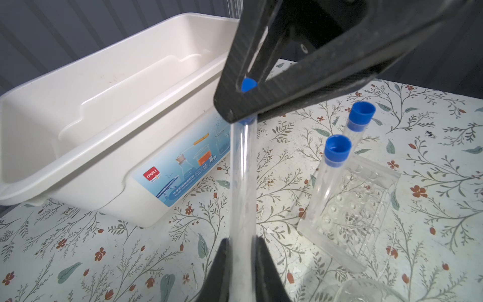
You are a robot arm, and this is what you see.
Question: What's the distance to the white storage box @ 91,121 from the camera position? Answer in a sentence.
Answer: From the viewpoint of this photo, the white storage box @ 91,121 is 30.4 cm away.

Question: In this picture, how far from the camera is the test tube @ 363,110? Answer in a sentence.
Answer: Measured from the camera, the test tube @ 363,110 is 12.9 cm away.

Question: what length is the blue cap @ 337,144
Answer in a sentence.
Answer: The longest side of the blue cap @ 337,144 is approximately 2.1 cm.

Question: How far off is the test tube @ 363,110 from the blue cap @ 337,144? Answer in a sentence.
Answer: distance from the blue cap @ 337,144 to the test tube @ 363,110 is roughly 3.8 cm

